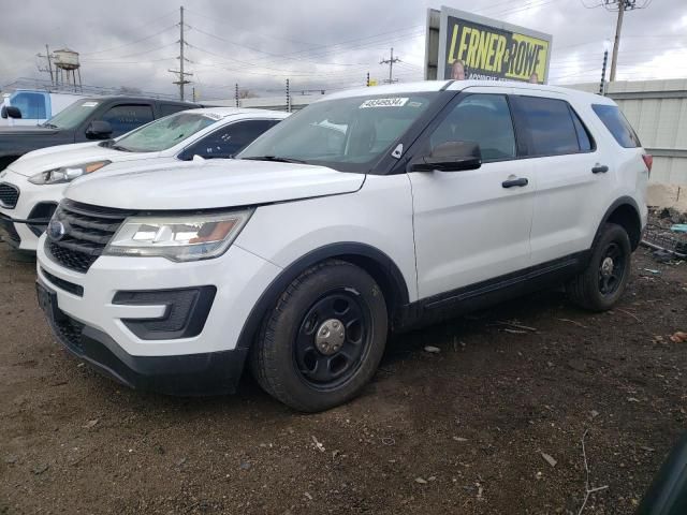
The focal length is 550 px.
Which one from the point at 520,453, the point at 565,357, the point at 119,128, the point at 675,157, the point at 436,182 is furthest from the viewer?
the point at 675,157

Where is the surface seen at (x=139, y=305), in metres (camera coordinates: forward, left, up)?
(2.41, 0.89, -0.21)

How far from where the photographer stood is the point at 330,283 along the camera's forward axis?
9.08 feet

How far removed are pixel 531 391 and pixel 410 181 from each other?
141cm

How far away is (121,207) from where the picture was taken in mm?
2545

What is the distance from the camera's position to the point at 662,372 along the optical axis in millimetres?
3574

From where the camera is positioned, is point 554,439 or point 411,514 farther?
point 554,439

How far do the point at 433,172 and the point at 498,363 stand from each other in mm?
1356

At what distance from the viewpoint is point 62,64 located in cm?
4538

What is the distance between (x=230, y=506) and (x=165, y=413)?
855 mm

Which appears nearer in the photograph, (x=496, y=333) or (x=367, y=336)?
(x=367, y=336)

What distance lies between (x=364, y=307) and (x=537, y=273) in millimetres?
1624

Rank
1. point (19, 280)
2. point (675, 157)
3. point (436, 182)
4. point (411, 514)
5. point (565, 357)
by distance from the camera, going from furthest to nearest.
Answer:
point (675, 157) > point (19, 280) > point (565, 357) > point (436, 182) > point (411, 514)

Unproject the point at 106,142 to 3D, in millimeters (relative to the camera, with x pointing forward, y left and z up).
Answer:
(6621, 2837, 1383)

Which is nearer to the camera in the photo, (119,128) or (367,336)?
(367,336)

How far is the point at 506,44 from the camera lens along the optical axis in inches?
452

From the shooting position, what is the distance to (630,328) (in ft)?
14.5

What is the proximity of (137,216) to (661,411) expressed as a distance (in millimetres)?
2938

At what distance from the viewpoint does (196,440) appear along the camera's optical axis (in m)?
2.67

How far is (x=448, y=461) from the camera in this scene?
2529 mm

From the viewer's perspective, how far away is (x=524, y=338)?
13.4 feet

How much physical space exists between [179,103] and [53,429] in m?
6.08

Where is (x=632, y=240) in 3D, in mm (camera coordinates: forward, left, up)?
(4977, -2606, 150)
